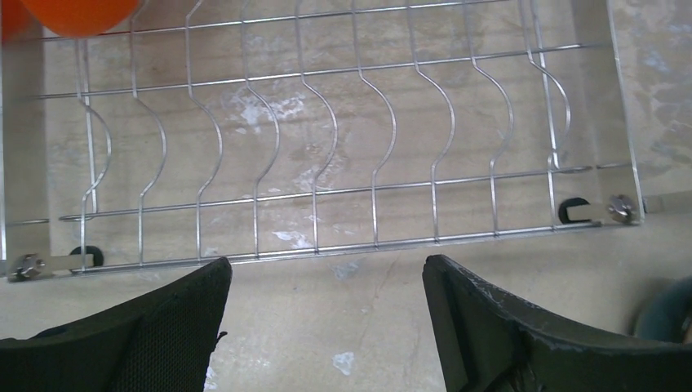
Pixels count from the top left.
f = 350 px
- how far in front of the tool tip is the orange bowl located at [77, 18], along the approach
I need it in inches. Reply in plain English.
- Along where the gripper points, the separation between its tips and the orange bowl located at [77, 18] is 5.2 inches.
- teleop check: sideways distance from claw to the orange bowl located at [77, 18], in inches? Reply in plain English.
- The TCP must translate sideways to align with the orange bowl located at [77, 18], by 5.9 inches to the left.
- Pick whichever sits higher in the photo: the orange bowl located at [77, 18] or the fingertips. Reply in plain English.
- The orange bowl located at [77, 18] is higher in the photo.
